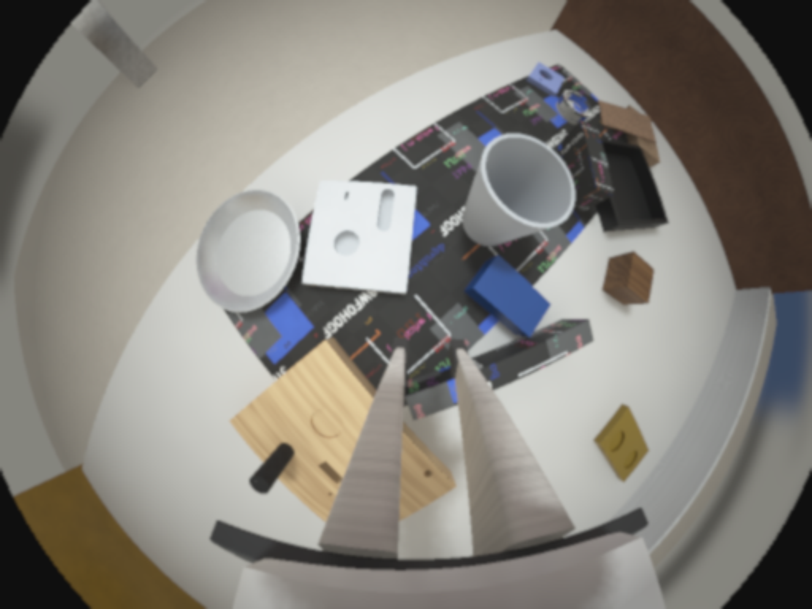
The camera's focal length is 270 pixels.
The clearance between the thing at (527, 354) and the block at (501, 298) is 5mm.
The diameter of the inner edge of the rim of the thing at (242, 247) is 126mm.
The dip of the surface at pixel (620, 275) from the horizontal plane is 89 degrees.
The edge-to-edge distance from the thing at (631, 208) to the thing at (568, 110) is 41mm.
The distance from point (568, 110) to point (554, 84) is 65mm.
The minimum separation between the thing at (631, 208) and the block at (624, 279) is 34mm.
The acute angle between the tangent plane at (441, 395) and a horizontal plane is 1 degree.
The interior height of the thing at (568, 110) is 21mm.
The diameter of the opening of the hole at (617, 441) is 32mm.
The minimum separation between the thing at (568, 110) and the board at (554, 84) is 9mm.
